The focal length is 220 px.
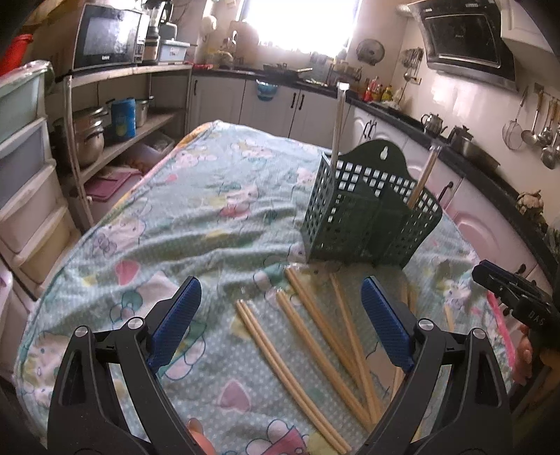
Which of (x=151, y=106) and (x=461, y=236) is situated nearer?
(x=461, y=236)

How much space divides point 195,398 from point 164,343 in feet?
0.375

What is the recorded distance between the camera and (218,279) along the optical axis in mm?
219

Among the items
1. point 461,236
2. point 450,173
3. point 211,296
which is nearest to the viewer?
point 211,296

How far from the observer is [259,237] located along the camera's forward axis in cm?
28.9

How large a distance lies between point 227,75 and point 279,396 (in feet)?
5.628

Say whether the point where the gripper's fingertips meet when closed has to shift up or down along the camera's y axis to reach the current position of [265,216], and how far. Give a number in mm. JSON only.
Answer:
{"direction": "up", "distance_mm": 46}

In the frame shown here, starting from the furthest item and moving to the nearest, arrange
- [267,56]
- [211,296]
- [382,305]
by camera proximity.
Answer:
[267,56] → [211,296] → [382,305]

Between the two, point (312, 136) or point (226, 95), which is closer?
point (226, 95)

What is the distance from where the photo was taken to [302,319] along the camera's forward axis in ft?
0.688

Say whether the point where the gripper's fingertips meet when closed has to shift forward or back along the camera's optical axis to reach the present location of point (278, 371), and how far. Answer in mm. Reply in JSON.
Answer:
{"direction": "forward", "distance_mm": 29}

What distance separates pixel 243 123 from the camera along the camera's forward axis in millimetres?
1531

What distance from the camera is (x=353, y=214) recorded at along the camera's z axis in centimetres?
23.2

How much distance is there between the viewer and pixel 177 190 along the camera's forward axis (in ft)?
1.077

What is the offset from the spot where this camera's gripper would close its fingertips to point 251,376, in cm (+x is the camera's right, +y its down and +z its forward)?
(-2.4, 9.8, 2.2)

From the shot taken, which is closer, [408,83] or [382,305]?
[382,305]

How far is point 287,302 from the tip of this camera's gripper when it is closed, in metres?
0.102

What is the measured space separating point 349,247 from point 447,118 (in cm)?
152.2

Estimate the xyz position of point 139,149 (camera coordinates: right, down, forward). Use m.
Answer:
(-0.817, -0.431, 1.018)

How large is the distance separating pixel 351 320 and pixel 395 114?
4.157 feet

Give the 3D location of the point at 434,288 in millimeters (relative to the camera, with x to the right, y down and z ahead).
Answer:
(253, 106, 276)

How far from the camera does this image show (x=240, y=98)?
140.3 cm

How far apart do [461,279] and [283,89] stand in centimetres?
156.3

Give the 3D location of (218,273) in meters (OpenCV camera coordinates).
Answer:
(-0.067, 0.055, 0.226)

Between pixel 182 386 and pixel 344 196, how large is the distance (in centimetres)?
23.8

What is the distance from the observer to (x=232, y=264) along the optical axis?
23.9 cm

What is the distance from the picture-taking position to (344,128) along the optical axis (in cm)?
155.4
